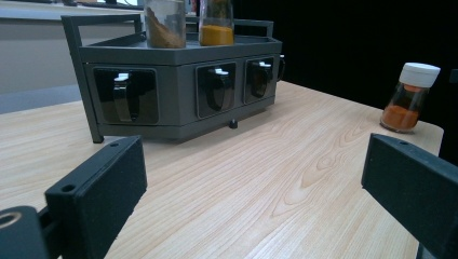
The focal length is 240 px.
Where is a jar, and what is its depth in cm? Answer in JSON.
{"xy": [418, 73], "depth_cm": 41.3}
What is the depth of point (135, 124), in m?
0.339
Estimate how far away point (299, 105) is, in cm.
58.5
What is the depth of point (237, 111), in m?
0.425
